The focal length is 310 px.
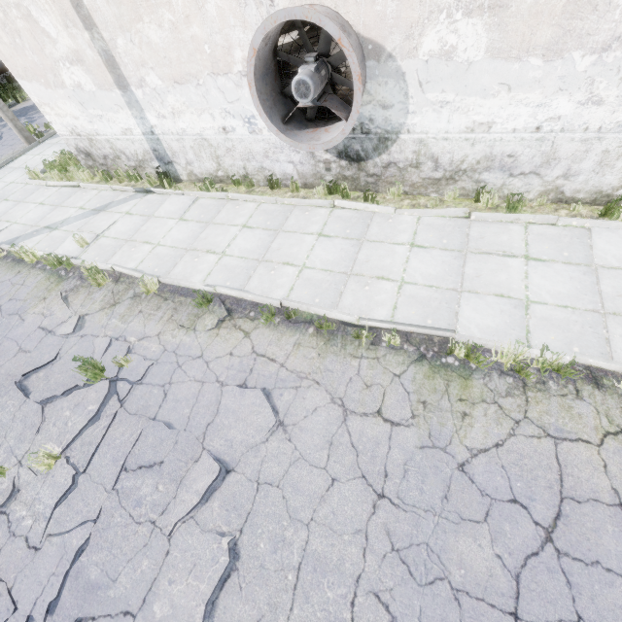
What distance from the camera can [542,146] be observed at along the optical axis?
5.62 metres

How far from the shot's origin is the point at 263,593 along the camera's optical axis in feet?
11.3

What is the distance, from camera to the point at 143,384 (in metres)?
5.35

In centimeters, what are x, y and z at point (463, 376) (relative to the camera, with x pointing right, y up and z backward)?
(220, -95, -450)

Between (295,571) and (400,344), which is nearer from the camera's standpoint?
(295,571)

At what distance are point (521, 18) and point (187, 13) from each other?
580 cm

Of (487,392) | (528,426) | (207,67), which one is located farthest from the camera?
(207,67)

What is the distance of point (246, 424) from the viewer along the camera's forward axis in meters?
4.59

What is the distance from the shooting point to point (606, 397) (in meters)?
4.03

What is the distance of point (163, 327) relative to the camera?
607 cm

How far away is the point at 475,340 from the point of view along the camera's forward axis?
4.65 m

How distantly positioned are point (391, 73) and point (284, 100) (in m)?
2.35

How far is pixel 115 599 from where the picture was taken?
3.62m

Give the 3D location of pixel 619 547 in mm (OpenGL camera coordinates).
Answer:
(3153, -2418, -3178)

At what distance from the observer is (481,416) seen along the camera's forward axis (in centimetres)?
414

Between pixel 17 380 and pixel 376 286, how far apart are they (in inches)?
276

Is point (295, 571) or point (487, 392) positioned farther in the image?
point (487, 392)

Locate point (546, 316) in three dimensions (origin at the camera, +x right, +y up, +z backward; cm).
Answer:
(367, -8, -485)

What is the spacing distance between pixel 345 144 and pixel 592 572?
25.0 feet

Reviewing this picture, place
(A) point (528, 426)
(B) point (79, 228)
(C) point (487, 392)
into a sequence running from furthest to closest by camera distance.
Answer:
(B) point (79, 228)
(C) point (487, 392)
(A) point (528, 426)

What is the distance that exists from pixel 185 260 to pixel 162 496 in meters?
4.82

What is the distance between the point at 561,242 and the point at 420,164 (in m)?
3.07

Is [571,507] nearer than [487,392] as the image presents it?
Yes
